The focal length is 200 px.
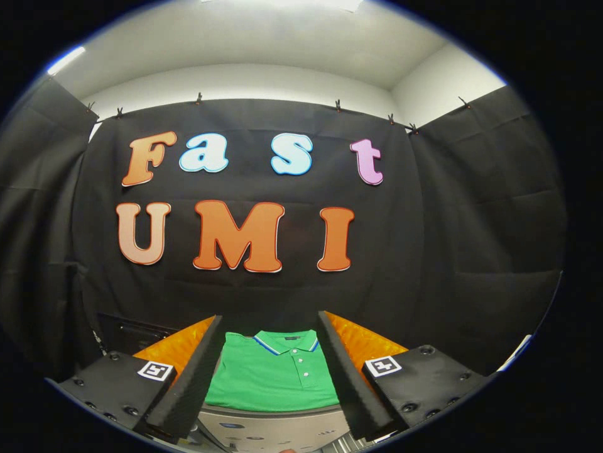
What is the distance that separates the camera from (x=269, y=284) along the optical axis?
79.8 cm

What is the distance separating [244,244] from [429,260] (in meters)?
0.958

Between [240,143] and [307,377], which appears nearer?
[307,377]

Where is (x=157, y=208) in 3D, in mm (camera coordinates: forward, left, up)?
(701, 604, 93)

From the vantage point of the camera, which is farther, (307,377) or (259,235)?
(259,235)

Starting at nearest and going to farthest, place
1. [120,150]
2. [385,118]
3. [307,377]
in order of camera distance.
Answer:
[307,377]
[120,150]
[385,118]

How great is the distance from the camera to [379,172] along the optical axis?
0.952 m

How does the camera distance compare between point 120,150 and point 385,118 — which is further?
point 385,118

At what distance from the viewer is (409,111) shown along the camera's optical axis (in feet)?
3.671

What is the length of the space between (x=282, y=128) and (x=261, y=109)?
178 millimetres

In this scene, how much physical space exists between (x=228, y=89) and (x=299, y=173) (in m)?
0.774

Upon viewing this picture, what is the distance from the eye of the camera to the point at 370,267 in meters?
0.897

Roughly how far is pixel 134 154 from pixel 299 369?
1.177 meters

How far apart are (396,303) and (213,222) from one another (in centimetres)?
101.1

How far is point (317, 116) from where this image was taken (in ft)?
3.001

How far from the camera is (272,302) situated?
2.612 feet

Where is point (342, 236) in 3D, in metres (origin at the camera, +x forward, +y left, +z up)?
(0.872, -0.178, -0.048)

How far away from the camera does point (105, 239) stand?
2.033 ft

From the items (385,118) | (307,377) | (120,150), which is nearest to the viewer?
(307,377)

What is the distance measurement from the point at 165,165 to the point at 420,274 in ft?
4.718

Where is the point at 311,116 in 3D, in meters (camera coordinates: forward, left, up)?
(0.907, -0.078, 0.657)

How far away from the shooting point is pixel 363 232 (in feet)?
2.948

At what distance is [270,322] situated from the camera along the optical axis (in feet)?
2.586
